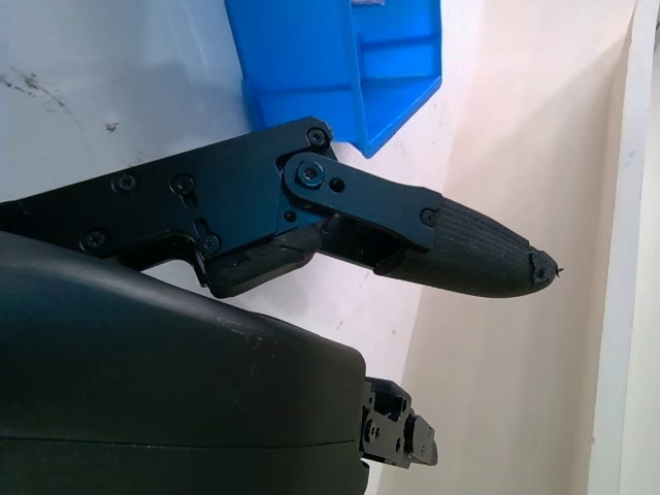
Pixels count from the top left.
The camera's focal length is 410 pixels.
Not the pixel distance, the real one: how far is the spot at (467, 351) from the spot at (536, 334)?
10 centimeters
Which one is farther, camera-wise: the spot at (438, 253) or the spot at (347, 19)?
The spot at (347, 19)
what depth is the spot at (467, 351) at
60 centimeters
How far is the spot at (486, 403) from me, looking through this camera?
57 centimeters
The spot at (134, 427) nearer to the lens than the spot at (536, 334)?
Yes
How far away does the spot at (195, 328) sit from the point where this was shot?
6 centimeters
